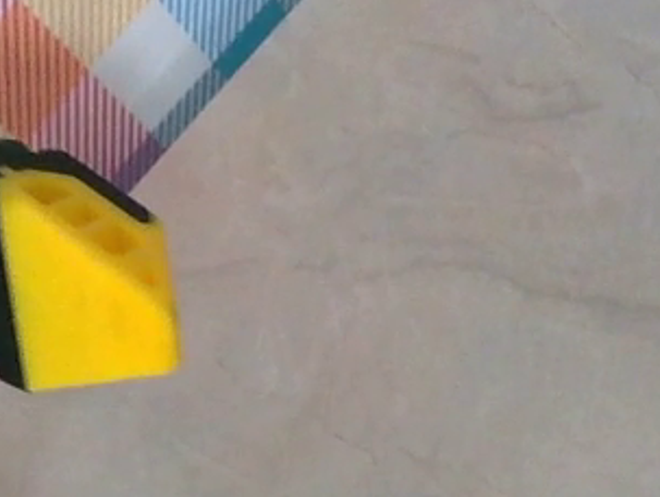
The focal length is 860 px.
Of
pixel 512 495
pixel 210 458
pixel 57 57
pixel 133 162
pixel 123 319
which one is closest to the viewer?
pixel 123 319

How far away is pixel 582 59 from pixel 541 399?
22.4cm

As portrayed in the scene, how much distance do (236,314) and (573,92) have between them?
0.805 ft

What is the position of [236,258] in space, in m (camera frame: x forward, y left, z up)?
(0.603, 0.067, -0.007)

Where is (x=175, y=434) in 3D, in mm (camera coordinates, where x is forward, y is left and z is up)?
(531, 98, -118)

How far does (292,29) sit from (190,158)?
0.140 metres

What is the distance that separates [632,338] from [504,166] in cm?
14.2

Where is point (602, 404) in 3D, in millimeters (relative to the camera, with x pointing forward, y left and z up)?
(410, -122, -71)

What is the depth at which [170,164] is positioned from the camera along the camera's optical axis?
2.343 ft

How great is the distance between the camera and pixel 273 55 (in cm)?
72.8

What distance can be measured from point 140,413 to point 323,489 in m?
0.162

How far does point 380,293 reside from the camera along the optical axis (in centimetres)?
51.6

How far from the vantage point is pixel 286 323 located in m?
0.540

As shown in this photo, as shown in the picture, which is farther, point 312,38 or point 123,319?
point 312,38

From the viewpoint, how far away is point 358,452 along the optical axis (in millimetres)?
459

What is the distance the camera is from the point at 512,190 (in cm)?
51.1

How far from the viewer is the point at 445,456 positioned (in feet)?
1.420

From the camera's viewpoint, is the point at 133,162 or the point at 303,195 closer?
the point at 303,195

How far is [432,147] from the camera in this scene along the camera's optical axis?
564 mm

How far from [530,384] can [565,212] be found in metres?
0.103

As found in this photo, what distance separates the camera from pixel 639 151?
483mm

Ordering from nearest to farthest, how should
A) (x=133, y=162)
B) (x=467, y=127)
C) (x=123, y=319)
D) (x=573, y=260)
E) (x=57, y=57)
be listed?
(x=123, y=319) → (x=573, y=260) → (x=467, y=127) → (x=57, y=57) → (x=133, y=162)
